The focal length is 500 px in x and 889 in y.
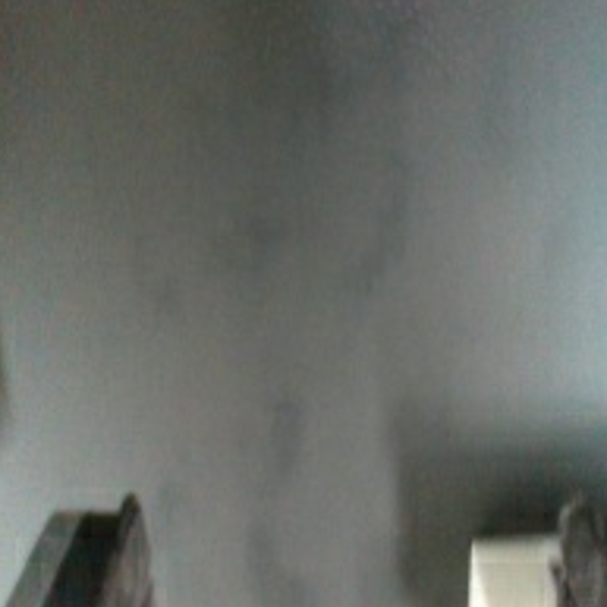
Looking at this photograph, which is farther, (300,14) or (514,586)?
(514,586)

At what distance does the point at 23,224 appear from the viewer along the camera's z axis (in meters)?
0.14

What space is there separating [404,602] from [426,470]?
0.03m

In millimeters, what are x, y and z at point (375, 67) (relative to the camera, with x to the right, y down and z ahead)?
(18, -34, 125)

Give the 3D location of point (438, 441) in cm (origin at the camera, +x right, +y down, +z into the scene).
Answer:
(4.0, 2.3, 14.5)

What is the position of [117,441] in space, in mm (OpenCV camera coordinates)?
(-55, 23, 151)

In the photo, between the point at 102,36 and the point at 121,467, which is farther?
the point at 121,467

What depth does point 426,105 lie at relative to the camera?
0.13m

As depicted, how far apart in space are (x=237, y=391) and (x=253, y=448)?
1.1cm

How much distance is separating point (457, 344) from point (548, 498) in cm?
4.1

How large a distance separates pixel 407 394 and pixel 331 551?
0.123 feet

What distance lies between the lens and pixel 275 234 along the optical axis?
13.6 centimetres

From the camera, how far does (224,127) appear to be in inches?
5.15

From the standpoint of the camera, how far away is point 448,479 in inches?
5.81

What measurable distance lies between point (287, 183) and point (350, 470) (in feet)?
0.17

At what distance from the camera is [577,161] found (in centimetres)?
12.7

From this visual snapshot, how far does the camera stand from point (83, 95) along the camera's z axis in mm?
131

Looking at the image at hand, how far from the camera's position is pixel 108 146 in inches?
5.25

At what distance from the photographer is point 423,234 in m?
0.13

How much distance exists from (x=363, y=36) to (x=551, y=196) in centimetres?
5.6

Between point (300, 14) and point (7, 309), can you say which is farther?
point (7, 309)
